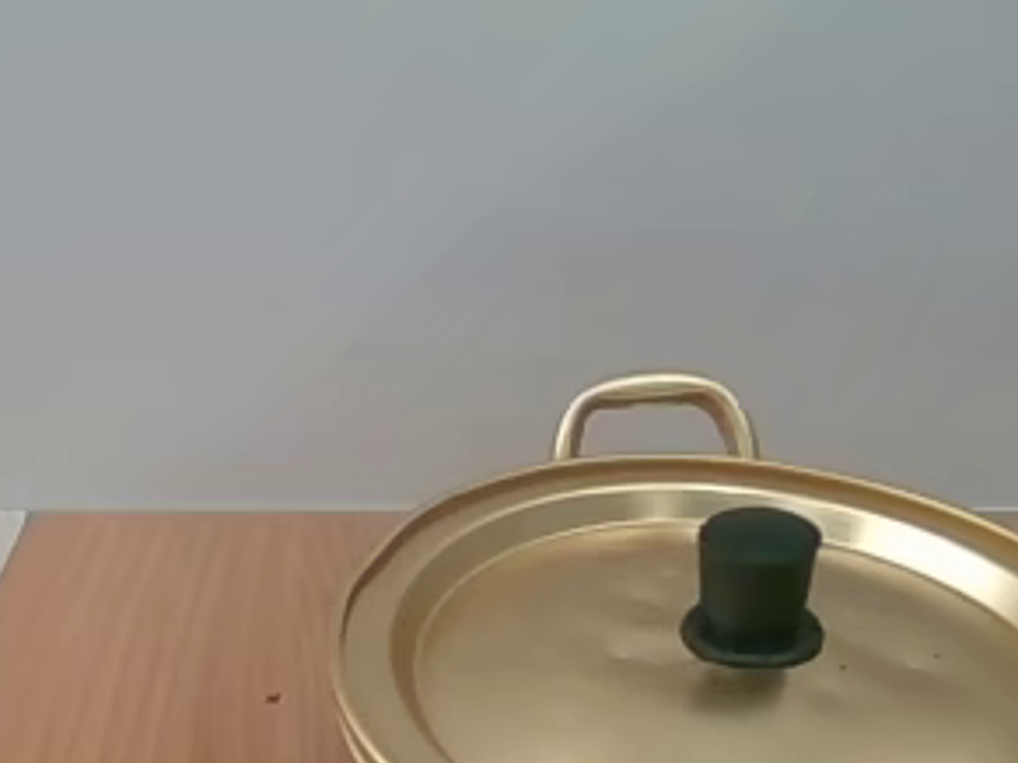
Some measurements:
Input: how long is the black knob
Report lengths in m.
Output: 0.03
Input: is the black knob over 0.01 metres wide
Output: Yes
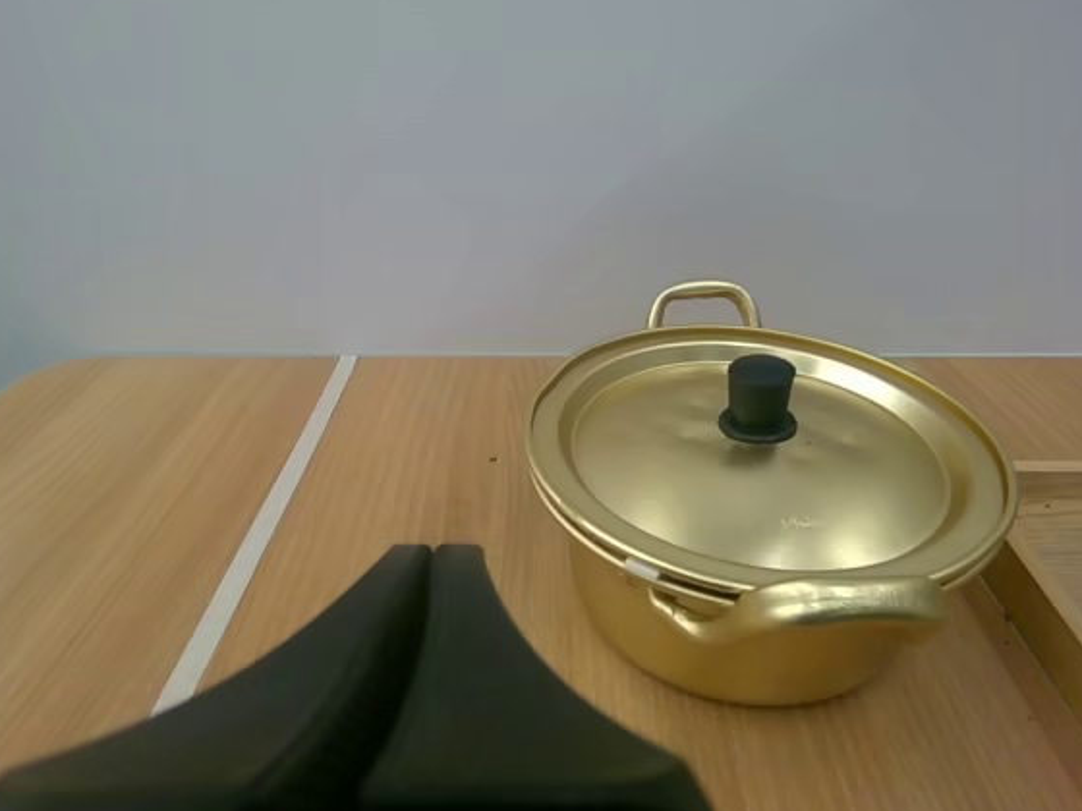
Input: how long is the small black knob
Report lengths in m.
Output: 0.03
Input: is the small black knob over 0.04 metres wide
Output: No
